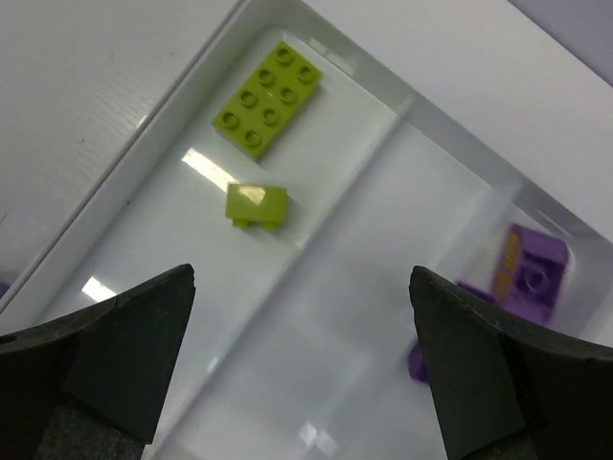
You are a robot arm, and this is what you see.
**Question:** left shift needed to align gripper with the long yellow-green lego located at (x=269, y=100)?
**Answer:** Yes.

